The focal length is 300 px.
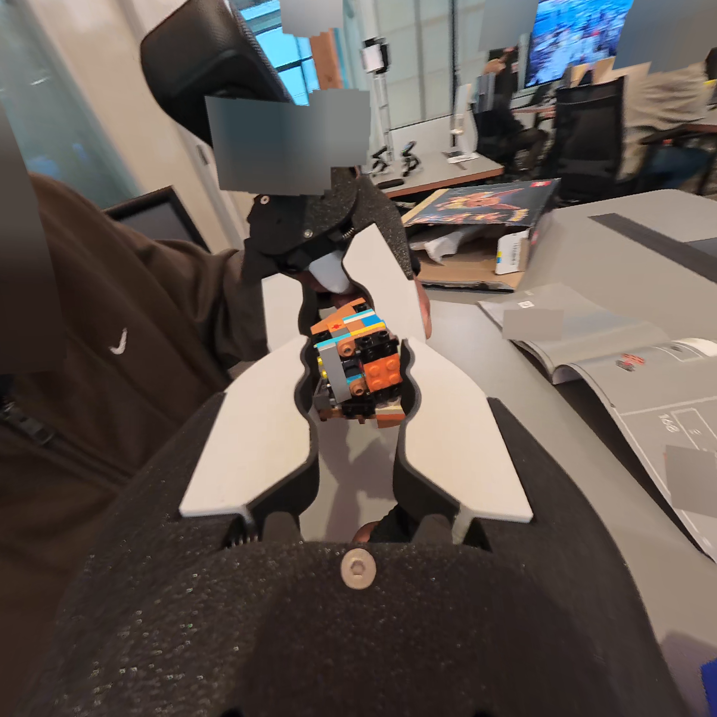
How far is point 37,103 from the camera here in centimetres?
163.4

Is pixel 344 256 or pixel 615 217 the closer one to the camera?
pixel 344 256

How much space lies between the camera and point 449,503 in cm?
6.4

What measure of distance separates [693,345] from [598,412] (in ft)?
0.316

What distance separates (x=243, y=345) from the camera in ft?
1.351

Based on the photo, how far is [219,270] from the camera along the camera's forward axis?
395mm

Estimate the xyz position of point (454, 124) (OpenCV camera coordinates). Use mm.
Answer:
(619, -1509, 1943)

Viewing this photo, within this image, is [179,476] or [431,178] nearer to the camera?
[179,476]

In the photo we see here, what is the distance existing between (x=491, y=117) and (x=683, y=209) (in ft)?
11.988

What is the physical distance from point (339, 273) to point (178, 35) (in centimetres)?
11.9

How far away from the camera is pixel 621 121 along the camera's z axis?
5.117 feet

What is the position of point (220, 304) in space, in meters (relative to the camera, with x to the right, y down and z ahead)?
(-0.181, -0.071, 0.397)

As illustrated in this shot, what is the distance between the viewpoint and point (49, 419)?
0.217 metres

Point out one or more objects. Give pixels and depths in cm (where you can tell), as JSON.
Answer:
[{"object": "open manual", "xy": [628, 391], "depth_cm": 24.7}, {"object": "box", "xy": [481, 229]}]

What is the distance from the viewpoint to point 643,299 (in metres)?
0.384

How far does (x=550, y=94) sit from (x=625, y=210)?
14.220ft

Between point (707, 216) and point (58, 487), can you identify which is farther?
point (707, 216)

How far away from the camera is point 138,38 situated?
2.267 meters
